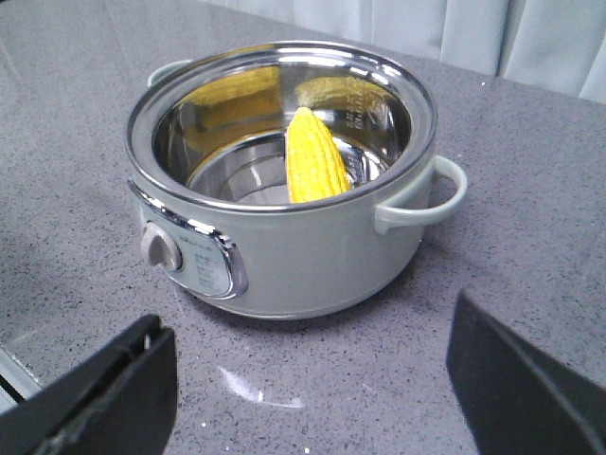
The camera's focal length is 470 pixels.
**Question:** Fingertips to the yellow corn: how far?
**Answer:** 27.7 centimetres.

